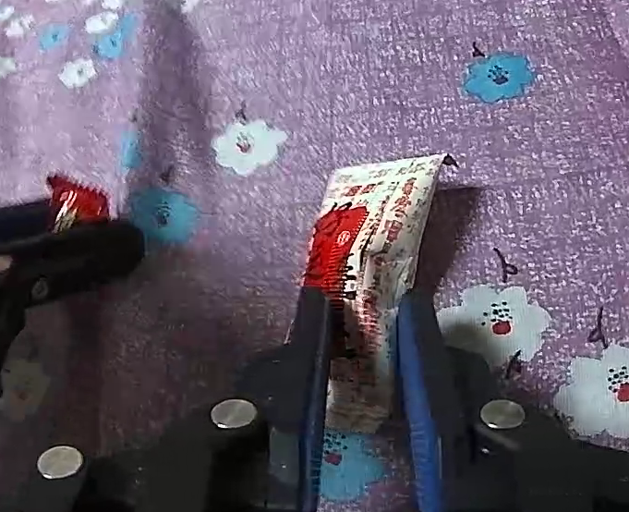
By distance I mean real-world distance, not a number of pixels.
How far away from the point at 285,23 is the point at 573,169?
0.13m

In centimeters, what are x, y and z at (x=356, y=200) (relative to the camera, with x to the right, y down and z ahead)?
(1.1, -1.4, 14.4)

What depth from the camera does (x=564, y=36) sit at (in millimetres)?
168

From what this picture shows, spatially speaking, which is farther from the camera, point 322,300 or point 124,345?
point 124,345

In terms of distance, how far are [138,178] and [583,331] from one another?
14.9 cm

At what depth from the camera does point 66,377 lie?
0.17m

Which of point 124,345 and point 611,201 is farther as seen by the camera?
point 124,345

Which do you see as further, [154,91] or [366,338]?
[154,91]

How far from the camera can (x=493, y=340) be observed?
132 millimetres

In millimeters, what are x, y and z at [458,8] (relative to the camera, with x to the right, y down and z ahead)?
(53, -89, 188)

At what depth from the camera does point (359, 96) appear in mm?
183

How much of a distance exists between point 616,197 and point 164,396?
0.442 ft

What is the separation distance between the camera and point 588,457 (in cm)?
7.1

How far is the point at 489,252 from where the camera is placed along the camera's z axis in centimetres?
14.3

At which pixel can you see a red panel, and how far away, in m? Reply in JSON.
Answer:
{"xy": [336, 248], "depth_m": 0.133}

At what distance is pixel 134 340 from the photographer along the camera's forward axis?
165 millimetres

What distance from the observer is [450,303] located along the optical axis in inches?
5.53
